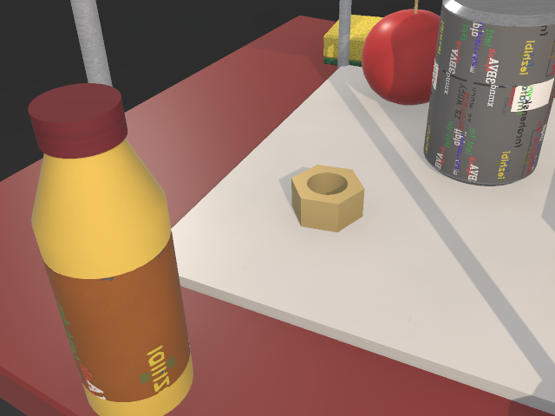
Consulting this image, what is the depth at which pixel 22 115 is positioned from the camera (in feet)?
8.323

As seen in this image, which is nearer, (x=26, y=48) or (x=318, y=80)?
(x=318, y=80)

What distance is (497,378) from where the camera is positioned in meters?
0.270

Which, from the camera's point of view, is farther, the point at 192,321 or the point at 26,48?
the point at 26,48

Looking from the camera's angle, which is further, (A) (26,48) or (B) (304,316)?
(A) (26,48)

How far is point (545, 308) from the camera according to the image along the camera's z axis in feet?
0.997

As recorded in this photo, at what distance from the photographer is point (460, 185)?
39.6 centimetres

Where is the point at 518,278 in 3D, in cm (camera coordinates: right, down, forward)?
(12.6, 3.7, 32.2)

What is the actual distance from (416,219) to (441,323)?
0.085 metres

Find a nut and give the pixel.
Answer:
(327, 206)

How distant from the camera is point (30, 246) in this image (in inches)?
14.46

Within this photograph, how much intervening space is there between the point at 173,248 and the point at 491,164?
226 millimetres

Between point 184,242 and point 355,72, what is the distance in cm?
27.0

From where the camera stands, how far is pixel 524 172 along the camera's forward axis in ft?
1.279

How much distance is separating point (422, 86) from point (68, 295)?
320 mm

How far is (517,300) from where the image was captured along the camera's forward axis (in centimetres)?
30.9

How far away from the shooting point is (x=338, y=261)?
33.8 centimetres

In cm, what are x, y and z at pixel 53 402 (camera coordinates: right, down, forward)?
(-10.0, 8.7, 27.6)
